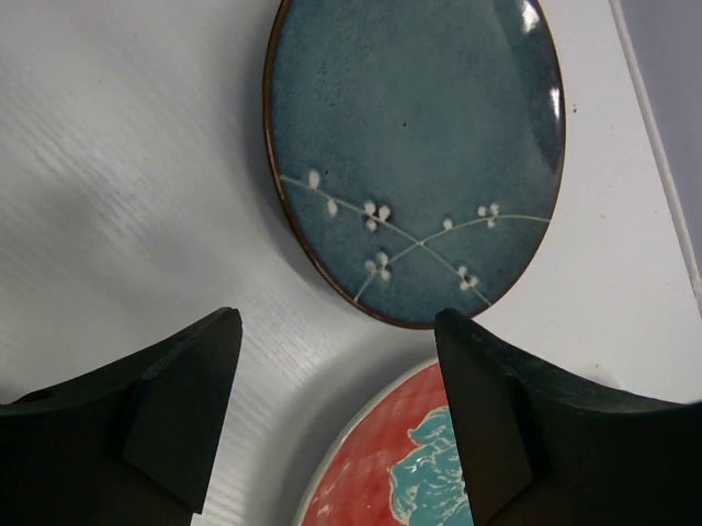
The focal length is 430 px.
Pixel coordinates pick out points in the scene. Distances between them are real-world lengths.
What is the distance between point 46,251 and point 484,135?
234mm

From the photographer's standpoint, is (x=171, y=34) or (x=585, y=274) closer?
(x=171, y=34)

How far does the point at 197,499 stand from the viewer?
0.369 ft

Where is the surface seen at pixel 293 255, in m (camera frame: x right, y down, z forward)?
(-0.030, -0.007, 0.215)

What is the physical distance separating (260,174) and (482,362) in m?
0.141

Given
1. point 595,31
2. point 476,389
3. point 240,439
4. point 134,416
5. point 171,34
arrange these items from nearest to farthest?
point 134,416, point 476,389, point 171,34, point 240,439, point 595,31

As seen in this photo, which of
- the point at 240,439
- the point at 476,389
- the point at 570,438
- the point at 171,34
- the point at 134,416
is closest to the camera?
the point at 570,438

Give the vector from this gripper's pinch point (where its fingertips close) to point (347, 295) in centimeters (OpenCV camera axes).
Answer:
(0.3, -0.4, 5.1)

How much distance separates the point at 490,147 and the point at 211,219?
0.578 feet

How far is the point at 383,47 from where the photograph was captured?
0.214 meters

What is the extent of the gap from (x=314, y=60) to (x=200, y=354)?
139mm

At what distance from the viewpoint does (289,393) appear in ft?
0.726

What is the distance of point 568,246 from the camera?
1.141 feet

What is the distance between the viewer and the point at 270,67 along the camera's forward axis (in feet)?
0.556

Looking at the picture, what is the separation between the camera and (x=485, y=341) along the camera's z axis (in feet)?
0.358

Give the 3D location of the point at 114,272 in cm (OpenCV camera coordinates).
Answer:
(-9.7, 0.1, 17.2)

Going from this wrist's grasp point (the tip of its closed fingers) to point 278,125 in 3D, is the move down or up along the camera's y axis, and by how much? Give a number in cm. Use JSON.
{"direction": "up", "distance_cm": 7.5}

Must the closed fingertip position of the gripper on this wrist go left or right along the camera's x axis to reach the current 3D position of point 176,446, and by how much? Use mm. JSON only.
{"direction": "left", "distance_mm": 36}

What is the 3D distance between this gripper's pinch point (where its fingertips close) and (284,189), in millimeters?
61

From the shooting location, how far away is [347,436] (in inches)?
8.26

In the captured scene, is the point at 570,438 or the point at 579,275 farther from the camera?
the point at 579,275

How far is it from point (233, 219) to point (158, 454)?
124mm

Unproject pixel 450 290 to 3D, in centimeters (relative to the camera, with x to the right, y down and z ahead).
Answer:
(5.6, 1.3, 25.0)

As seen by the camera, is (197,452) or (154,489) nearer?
(154,489)

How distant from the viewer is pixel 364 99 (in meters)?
0.213

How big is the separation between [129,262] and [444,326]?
0.128m

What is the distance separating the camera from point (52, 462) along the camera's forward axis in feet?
0.194
